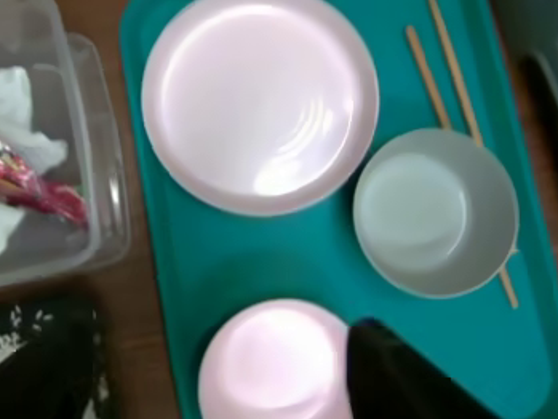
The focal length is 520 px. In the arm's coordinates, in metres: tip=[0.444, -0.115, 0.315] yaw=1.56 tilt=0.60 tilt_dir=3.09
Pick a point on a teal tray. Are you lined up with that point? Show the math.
Teal tray: pixel (237, 259)
Spot straight below the gripper: (211, 253)
Error right in the image: about 0.021 m
Error up in the image: about -0.005 m
Image right, in the arm's axes = (cos(yaw), sin(yaw)) = (cos(1.56), sin(1.56)) = (0.011, 1.000)
Image up, in the arm's axes = (-sin(yaw), cos(yaw)) = (-1.000, 0.011)
Move = error right * image right + error up * image up = 0.021 * (0.011, 1.000) + (-0.005) * (-1.000, 0.011) = (0.005, 0.021) m
Goal = tip + move = (0.444, -0.115) + (0.005, 0.021) = (0.449, -0.094) m
Distance to move = sqrt(0.005^2 + 0.021^2) = 0.022 m
Lined up (within 0.02 m)? 0.022 >= 0.02, so no
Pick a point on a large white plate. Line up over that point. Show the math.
Large white plate: pixel (261, 103)
Spot straight below the gripper: (211, 253)
Error right in the image: about 0.041 m
Error up in the image: about 0.122 m
Image right, in the arm's axes = (cos(yaw), sin(yaw)) = (cos(1.56), sin(1.56)) = (0.011, 1.000)
Image up, in the arm's axes = (-sin(yaw), cos(yaw)) = (-1.000, 0.011)
Move = error right * image right + error up * image up = 0.041 * (0.011, 1.000) + 0.122 * (-1.000, 0.011) = (-0.122, 0.042) m
Goal = tip + move = (0.444, -0.115) + (-0.122, 0.042) = (0.322, -0.073) m
Distance to move = sqrt((-0.122)^2 + 0.042^2) = 0.129 m
Lined up before moving (within 0.02 m)? 0.129 >= 0.02, so no
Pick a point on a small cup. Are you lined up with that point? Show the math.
Small cup: pixel (435, 207)
Spot straight below the gripper: (211, 253)
Error right in the image: about 0.180 m
Error up in the image: about 0.038 m
Image right, in the arm's axes = (cos(yaw), sin(yaw)) = (cos(1.56), sin(1.56)) = (0.011, 1.000)
Image up, in the arm's axes = (-sin(yaw), cos(yaw)) = (-1.000, 0.011)
Move = error right * image right + error up * image up = 0.180 * (0.011, 1.000) + 0.038 * (-1.000, 0.011) = (-0.036, 0.180) m
Goal = tip + move = (0.444, -0.115) + (-0.036, 0.180) = (0.408, 0.065) m
Distance to move = sqrt((-0.036)^2 + 0.180^2) = 0.184 m
Lined up (within 0.02 m)? 0.184 >= 0.02, so no
